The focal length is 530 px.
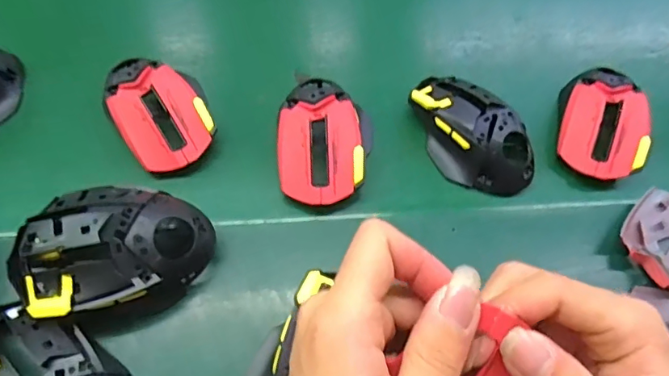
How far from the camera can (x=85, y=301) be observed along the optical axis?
1.023 ft

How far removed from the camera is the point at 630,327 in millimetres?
211

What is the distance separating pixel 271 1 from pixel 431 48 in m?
0.392

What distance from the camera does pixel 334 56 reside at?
1.286 meters

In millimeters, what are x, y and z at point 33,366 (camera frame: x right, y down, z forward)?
(-169, 100, 295)

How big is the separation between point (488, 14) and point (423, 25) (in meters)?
0.150

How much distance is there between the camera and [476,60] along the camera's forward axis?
1209 mm

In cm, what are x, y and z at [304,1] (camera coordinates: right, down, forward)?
(-7.2, -44.2, 124.4)

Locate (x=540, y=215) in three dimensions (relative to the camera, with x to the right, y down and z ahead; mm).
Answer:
(161, 21, 413)

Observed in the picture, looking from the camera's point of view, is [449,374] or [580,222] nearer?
[449,374]

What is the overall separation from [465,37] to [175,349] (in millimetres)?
1047

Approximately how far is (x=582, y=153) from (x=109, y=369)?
36.4 centimetres

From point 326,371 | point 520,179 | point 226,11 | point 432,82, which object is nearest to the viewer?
point 326,371

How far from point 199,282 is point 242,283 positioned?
0.030 metres

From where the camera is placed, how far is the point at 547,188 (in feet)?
1.372

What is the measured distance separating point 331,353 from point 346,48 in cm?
116.4

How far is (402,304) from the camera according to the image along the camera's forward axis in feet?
0.700

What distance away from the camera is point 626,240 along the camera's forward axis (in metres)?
0.372

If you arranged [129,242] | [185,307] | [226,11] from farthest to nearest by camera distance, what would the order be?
[226,11] → [185,307] → [129,242]

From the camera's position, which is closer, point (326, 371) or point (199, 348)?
point (326, 371)

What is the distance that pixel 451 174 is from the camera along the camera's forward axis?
0.409 metres

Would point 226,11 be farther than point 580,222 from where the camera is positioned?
Yes

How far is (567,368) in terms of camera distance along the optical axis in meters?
0.202
